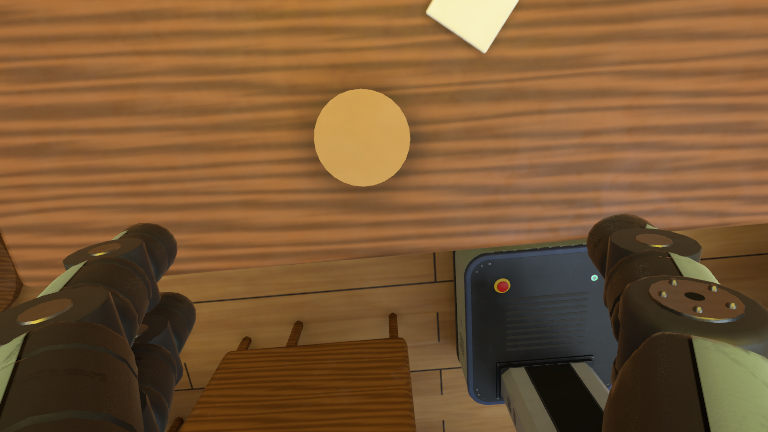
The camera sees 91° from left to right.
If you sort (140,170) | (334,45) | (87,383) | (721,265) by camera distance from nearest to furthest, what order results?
(87,383) < (334,45) < (140,170) < (721,265)

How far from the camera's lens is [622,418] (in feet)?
0.21

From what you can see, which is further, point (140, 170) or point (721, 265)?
point (721, 265)

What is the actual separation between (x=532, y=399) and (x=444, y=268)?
0.50m

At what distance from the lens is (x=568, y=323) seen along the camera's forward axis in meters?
1.16

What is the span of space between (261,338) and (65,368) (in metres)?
1.54

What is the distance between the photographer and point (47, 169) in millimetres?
463

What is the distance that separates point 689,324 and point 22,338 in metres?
0.13

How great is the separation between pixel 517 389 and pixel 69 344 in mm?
1230

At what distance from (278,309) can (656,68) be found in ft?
4.37

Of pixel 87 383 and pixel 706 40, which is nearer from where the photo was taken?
pixel 87 383

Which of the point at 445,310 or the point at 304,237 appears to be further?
the point at 445,310

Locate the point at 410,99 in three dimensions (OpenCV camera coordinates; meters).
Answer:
(0.031, -0.135, 0.441)

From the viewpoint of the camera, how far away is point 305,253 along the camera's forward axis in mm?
500

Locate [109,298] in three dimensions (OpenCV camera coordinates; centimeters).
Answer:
(-6.2, 1.9, 8.6)

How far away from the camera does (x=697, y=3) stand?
41.3 cm

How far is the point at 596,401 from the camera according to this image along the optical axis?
40.84 inches

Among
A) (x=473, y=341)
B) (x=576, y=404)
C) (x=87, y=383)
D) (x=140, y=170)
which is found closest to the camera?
(x=87, y=383)

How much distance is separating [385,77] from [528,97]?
16.7cm

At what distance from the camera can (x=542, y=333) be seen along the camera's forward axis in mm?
1172

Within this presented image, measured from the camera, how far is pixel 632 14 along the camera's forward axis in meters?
0.42

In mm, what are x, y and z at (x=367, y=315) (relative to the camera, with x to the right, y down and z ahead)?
(-63, 378, 1447)

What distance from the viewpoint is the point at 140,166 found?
463mm
